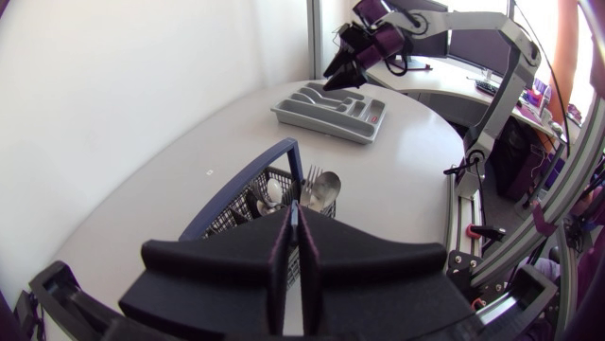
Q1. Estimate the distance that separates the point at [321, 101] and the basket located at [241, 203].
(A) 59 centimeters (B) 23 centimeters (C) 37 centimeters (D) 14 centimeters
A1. A

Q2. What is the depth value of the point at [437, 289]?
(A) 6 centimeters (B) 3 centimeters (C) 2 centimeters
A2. B

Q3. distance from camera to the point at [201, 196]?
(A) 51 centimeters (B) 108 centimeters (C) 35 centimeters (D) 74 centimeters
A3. A

